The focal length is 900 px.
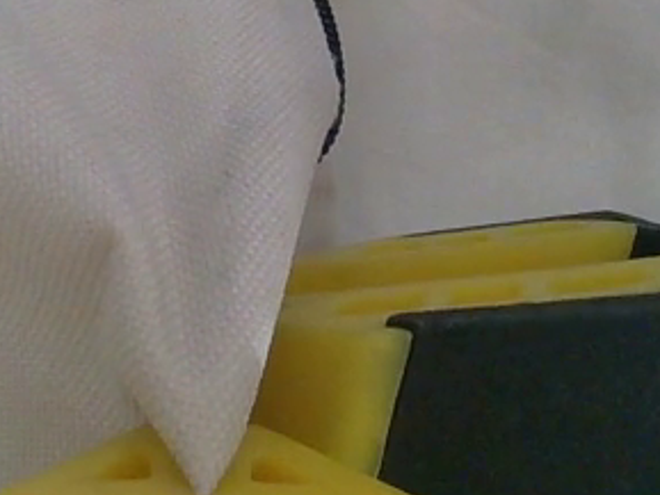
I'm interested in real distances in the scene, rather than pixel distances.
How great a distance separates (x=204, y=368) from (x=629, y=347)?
0.039 meters

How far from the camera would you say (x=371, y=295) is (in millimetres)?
107

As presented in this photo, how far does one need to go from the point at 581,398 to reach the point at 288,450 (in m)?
0.028

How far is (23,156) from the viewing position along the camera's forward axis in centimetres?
9.6

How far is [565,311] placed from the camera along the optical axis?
0.292ft

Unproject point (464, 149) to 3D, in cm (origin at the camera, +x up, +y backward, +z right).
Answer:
(2.5, -23.2, 3.3)

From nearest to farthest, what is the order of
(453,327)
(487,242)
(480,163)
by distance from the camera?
(453,327) → (487,242) → (480,163)

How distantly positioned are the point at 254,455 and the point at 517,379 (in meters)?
0.026

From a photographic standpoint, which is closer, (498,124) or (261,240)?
(261,240)

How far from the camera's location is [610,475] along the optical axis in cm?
9.1

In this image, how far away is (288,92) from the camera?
10.7 cm

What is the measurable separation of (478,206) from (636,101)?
60 mm

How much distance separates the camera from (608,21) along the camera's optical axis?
0.827ft

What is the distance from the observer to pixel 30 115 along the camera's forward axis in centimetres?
9.7

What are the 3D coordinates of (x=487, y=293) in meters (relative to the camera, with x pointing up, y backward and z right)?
(-0.005, -0.105, 0.017)

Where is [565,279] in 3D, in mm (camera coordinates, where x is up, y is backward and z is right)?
(-3, -106, 26)

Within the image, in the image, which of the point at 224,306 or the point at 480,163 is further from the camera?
the point at 480,163

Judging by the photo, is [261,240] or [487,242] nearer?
[261,240]

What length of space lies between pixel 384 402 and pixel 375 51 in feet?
0.481

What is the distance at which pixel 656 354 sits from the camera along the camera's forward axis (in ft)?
0.293

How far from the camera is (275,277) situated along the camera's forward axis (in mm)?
92

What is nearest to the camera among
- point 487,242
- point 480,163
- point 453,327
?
point 453,327

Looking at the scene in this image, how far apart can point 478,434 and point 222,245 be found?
3.0cm
